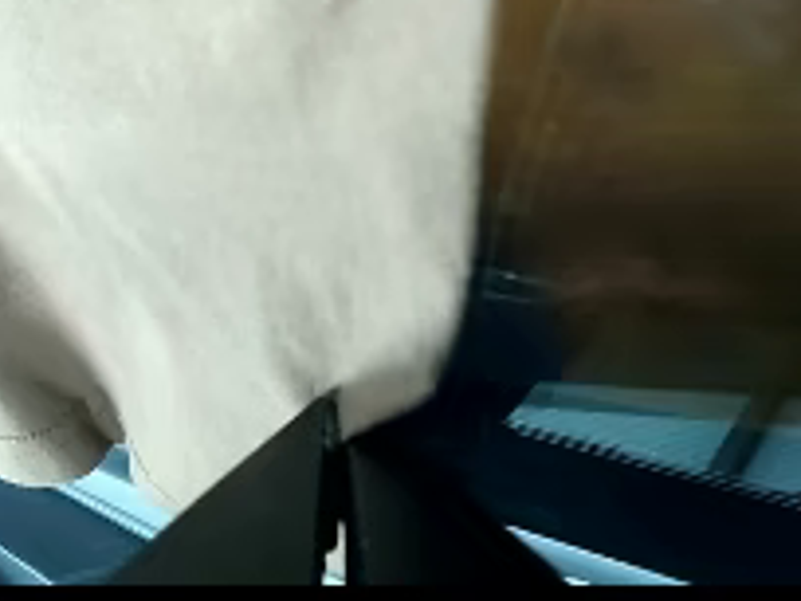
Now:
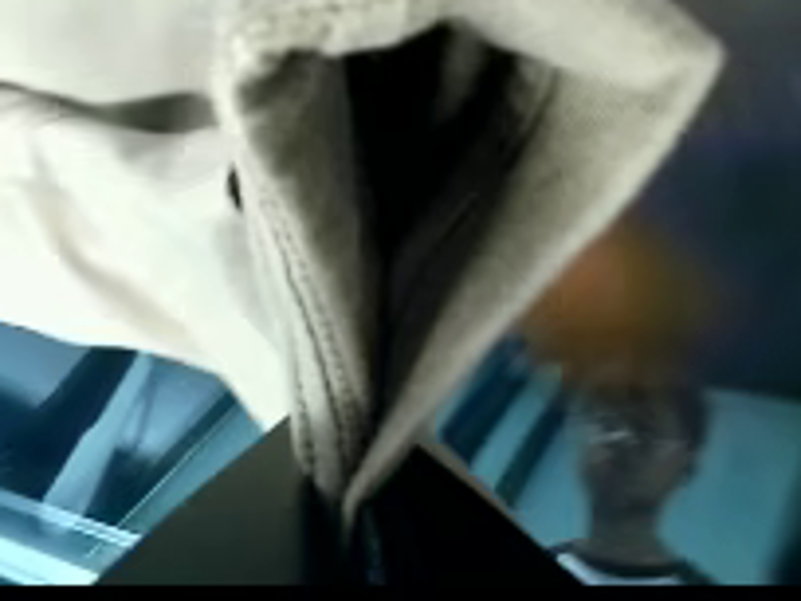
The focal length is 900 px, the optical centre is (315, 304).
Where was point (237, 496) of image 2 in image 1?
on the gripper
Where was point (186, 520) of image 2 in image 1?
on the gripper
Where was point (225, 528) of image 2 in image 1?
on the gripper
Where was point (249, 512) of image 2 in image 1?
on the gripper
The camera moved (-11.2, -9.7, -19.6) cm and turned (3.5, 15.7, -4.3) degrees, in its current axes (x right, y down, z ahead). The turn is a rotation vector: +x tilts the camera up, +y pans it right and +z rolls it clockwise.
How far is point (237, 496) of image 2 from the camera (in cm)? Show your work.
In image 1: it moves with the camera, so can't triangulate
Depth by eye ~ 11.9 cm
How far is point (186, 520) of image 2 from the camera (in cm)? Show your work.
In image 1: it moves with the camera, so can't triangulate
Depth by eye ~ 11.5 cm
